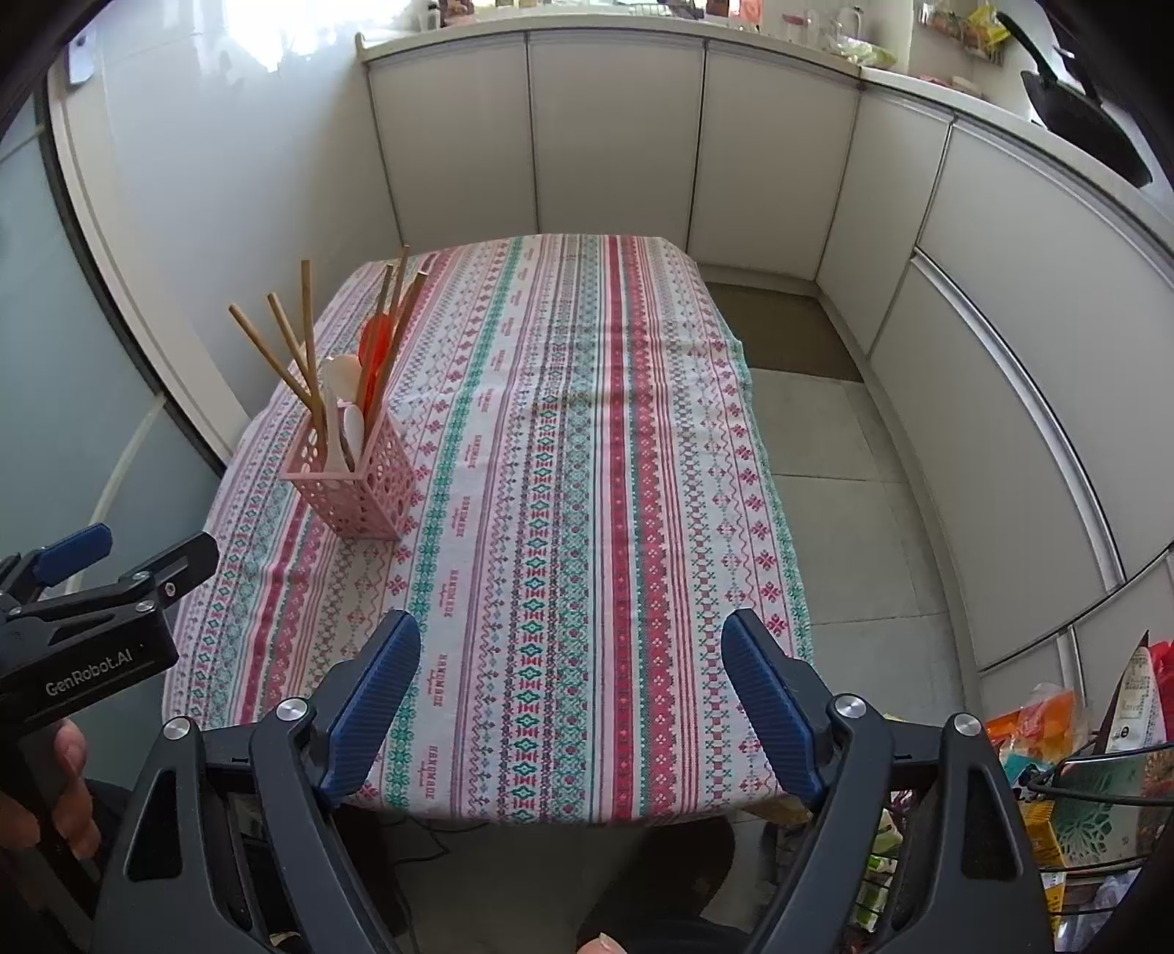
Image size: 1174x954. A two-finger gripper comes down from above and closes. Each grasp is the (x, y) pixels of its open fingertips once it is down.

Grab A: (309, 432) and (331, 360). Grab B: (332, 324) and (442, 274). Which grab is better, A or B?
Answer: B

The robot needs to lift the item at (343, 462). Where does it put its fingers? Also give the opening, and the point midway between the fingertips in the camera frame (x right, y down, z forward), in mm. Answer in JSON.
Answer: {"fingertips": [[291, 368], [323, 299]], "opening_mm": 89, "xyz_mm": [-193, -121, 272]}

